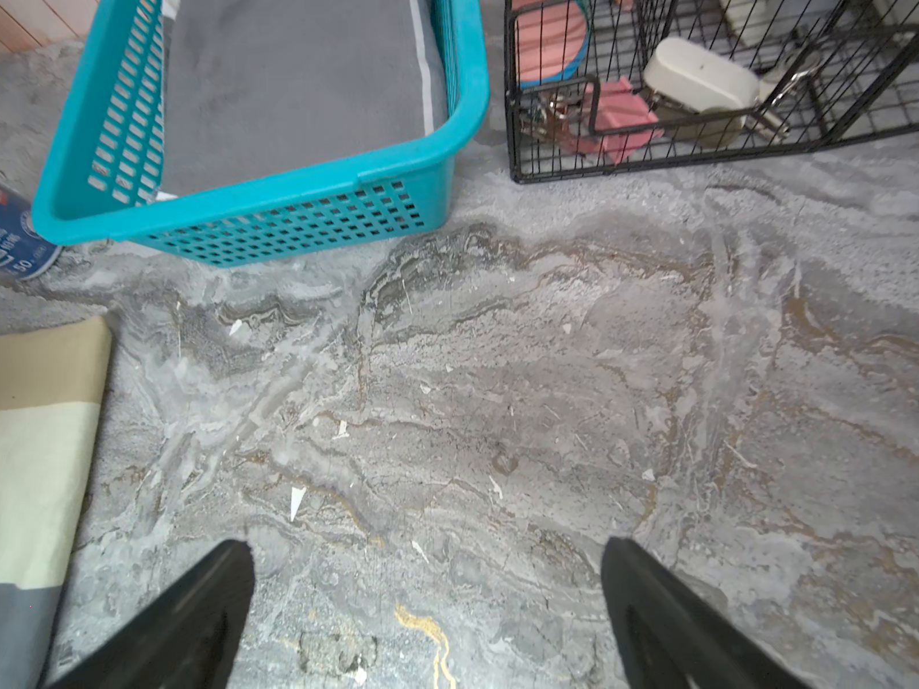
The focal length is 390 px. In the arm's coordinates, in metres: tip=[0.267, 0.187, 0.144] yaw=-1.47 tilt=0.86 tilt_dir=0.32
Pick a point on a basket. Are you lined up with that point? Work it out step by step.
Basket: pixel (381, 194)
Where the gripper would land if lowered straight down: (498, 528)
Offset right in the image ≈ -0.051 m
Offset up in the image ≈ 0.165 m
Image right, in the arm's axes = (cos(yaw), sin(yaw)) = (cos(-1.47), sin(-1.47)) = (0.101, -0.995)
Image up, in the arm's axes = (-sin(yaw), cos(yaw)) = (0.995, 0.101)
Move = offset right · image right + offset up · image up = -0.051 · (0.101, -0.995) + 0.165 · (0.995, 0.101) = (0.159, 0.067) m
Target = tip + move = (0.267, 0.187) + (0.159, 0.067) = (0.426, 0.254) m
Length of the move = √(0.159² + 0.067²) = 0.173 m
Lined up (within 0.02 m)? 0.173 ≥ 0.02, so no
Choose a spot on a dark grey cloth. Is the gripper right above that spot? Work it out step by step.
Dark grey cloth: pixel (293, 80)
Where the gripper would land if lowered straight down: (498, 528)
Offset right in the image ≈ -0.126 m
Offset up in the image ≈ 0.277 m
Image right, in the arm's axes = (cos(yaw), sin(yaw)) = (cos(-1.47), sin(-1.47)) = (0.101, -0.995)
Image up, in the arm's axes = (-sin(yaw), cos(yaw)) = (0.995, 0.101)
Move = offset right · image right + offset up · image up = -0.126 · (0.101, -0.995) + 0.277 · (0.995, 0.101) = (0.263, 0.153) m
Target = tip + move = (0.267, 0.187) + (0.263, 0.153) = (0.530, 0.340) m
Length of the move = √(0.263² + 0.153²) = 0.304 m
Lined up (within 0.02 m)? 0.304 ≥ 0.02, so no
